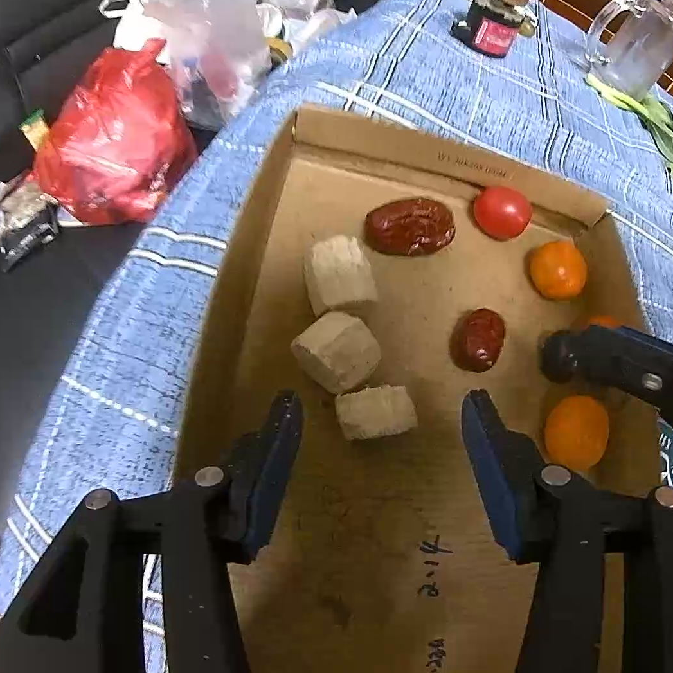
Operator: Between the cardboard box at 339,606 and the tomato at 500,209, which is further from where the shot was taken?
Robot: the tomato
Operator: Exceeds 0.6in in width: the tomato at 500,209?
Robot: yes
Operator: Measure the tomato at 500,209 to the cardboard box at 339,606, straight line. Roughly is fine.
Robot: around 0.21m
